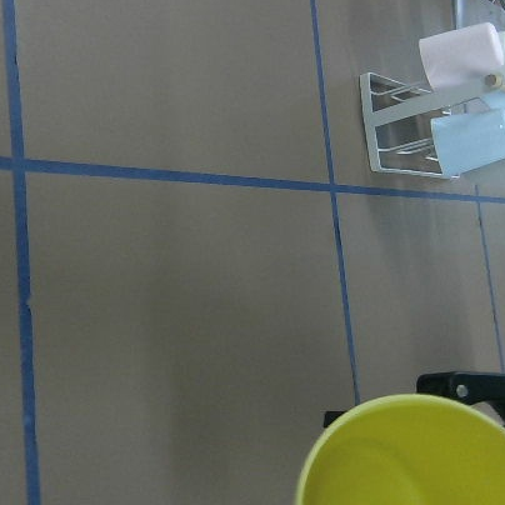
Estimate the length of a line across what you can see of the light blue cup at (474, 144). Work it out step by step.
Real size ~ 6.5 cm
Endpoints: (467, 114), (480, 167)
Apparent size = sqrt((480 - 467)**2 + (167 - 114)**2) = 55 px
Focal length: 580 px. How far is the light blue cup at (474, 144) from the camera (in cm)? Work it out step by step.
Distance from the camera = focal length * real size / apparent size = 580 * 6.5 / 55 = 68.5 cm
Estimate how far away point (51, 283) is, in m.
0.45
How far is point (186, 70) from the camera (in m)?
0.57
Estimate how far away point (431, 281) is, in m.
0.83
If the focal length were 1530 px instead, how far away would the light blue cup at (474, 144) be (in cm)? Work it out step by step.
Distance from the camera = focal length * real size / apparent size = 1530 * 6.5 / 55 = 180.8 cm
